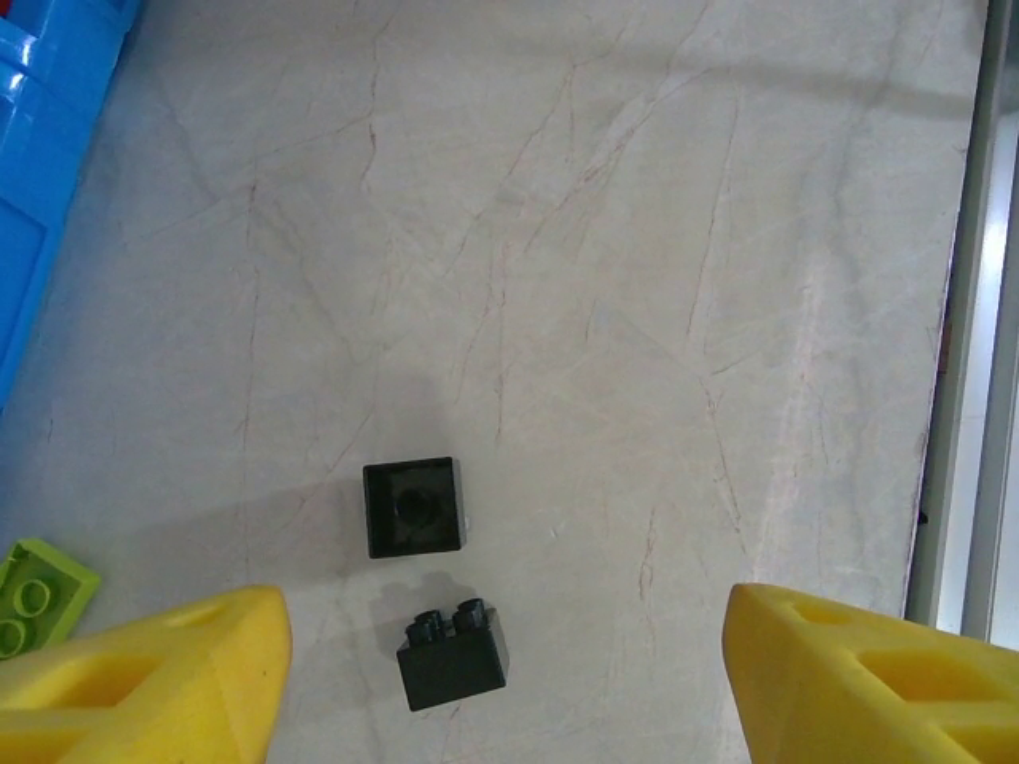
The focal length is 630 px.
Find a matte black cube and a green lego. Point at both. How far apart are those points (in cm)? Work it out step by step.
Matte black cube: at (411, 497), depth ≈ 21.4 cm
Green lego: at (48, 589), depth ≈ 22.4 cm
Offset in the image plane ≈ 13.8 cm
Depth offset = 22.4 - 21.4 = 1.0 cm
Distance = sqrt(offset in the image plane^2 + depth offset^2) = sqrt(13.8^2 + 1.0^2) = 13.8 cm
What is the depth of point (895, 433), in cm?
23.2
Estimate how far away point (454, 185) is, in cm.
25.4
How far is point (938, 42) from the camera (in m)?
0.254
